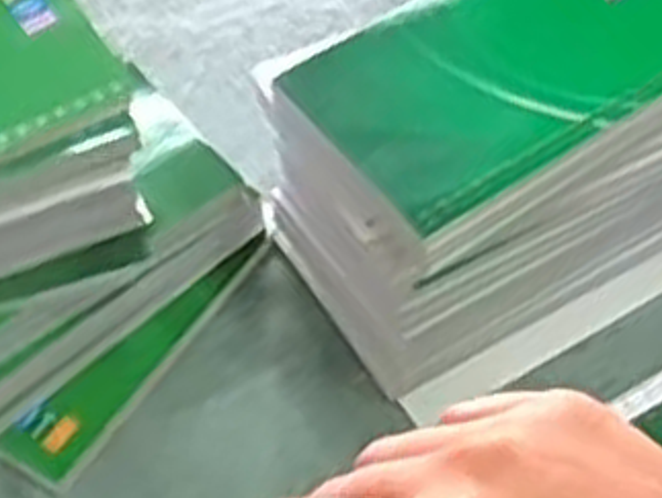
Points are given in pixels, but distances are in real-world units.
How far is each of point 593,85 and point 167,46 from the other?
215 millimetres

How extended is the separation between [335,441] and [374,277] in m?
0.063

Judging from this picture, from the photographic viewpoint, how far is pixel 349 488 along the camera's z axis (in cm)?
32.5

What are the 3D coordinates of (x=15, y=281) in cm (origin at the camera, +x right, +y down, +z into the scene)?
(-10.0, 1.0, 46.9)

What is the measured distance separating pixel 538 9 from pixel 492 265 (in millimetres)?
88

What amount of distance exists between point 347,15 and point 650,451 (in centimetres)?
33.6

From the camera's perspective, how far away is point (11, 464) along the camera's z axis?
49.3cm

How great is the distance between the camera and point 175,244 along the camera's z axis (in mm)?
491

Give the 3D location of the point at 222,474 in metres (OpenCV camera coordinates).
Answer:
(-0.036, 0.074, 0.492)

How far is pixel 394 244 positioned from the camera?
1.460 ft

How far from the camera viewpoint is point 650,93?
450 mm

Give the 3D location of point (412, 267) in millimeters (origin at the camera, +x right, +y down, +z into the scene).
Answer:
(25, 6, 447)

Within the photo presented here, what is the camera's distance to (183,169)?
498 millimetres

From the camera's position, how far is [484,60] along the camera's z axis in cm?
46.8

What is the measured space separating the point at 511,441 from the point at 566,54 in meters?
0.191

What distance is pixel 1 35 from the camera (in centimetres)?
46.4

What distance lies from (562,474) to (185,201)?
0.221 metres

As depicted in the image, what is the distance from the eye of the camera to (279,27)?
0.614 metres
